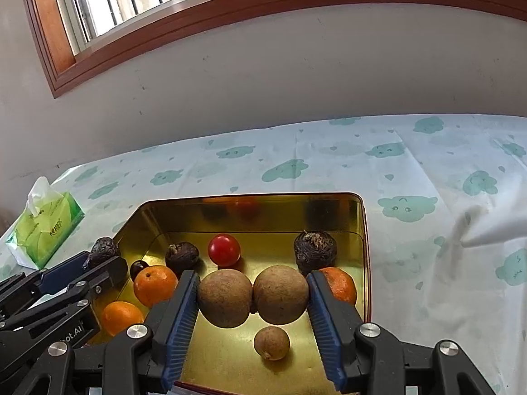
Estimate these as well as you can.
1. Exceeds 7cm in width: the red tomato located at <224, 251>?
no
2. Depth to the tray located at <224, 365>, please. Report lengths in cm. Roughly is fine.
18cm
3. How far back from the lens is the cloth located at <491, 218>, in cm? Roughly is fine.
21cm
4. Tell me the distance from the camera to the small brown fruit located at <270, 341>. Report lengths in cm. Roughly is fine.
17cm
